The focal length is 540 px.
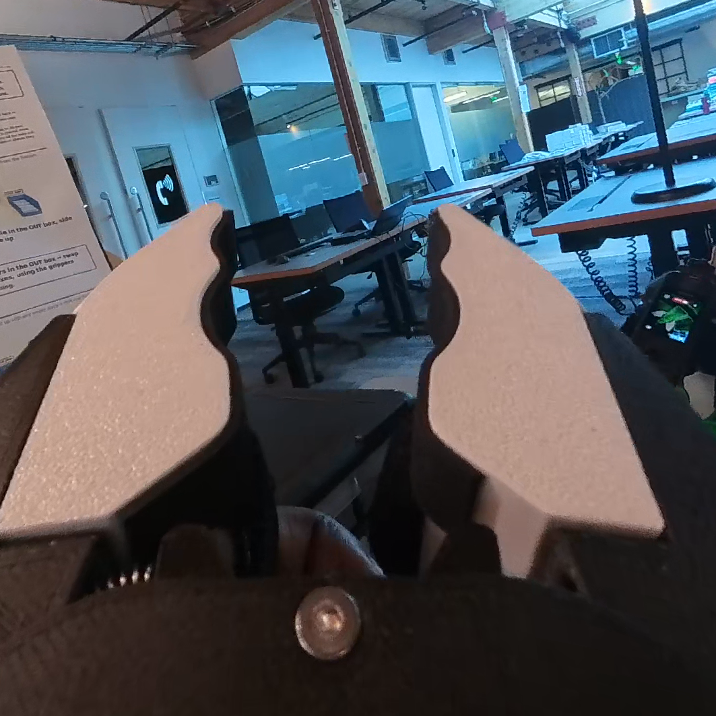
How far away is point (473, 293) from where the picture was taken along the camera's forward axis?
0.096 metres

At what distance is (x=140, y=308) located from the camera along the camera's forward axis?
9.1 cm

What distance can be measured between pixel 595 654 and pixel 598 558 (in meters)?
0.012

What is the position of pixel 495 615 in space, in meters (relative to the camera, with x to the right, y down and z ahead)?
(0.012, 0.022, 0.056)

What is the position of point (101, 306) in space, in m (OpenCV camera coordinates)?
(-0.044, -0.010, 0.091)

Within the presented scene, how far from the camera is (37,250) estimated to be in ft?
1.621

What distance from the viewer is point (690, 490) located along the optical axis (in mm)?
71

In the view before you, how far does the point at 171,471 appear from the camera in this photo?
0.070 meters

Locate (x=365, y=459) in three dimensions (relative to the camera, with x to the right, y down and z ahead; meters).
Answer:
(0.003, 0.055, 0.351)

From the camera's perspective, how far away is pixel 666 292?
499mm

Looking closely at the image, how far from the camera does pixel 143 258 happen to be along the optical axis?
101 mm

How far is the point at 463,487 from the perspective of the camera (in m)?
0.074

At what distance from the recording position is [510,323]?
0.298 feet
